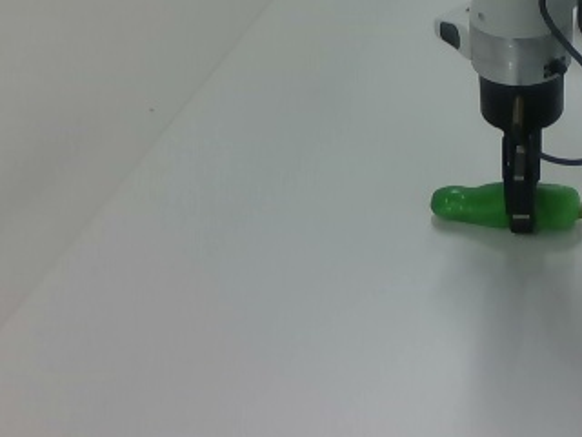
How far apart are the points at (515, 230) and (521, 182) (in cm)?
9.3
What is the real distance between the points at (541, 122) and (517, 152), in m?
0.036
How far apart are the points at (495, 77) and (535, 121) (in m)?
0.059
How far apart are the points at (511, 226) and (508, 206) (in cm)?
5.6
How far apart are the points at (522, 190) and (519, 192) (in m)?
0.005
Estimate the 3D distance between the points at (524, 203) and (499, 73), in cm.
14.0
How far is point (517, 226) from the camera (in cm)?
104.8
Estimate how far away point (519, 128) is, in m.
0.973
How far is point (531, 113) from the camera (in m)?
0.964
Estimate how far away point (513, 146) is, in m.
0.987
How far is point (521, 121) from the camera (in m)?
0.968
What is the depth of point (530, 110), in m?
0.962
